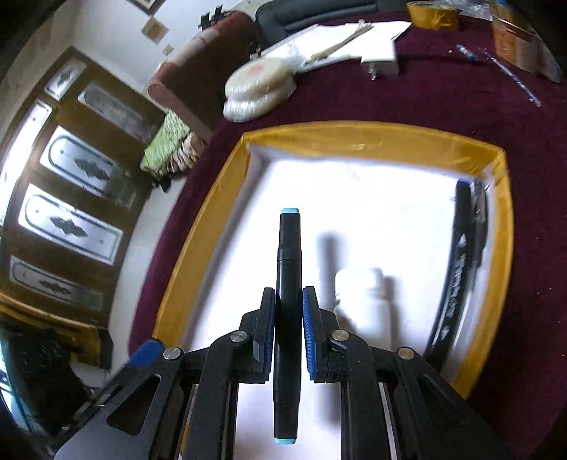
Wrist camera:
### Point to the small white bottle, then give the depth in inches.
<368, 301>, 4 inches

